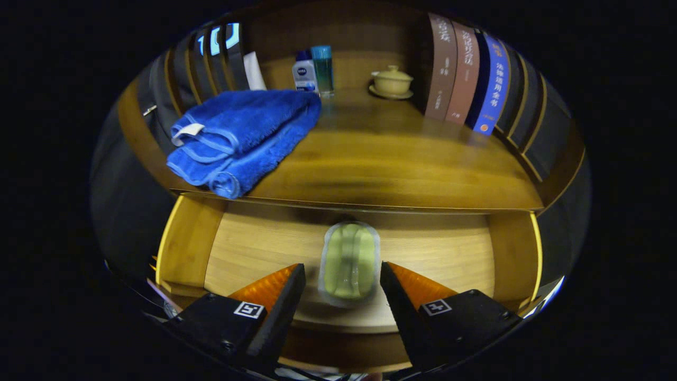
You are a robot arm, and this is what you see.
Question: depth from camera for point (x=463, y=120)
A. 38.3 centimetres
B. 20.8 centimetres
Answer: B

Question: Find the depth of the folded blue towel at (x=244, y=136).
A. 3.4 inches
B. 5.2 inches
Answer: B

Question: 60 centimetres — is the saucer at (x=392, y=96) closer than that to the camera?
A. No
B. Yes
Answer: B

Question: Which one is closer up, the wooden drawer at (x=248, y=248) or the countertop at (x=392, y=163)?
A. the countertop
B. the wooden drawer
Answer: A

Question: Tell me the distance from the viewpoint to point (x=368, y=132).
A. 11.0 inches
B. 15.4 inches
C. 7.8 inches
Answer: C

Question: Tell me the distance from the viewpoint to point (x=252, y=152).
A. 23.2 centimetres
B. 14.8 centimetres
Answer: B

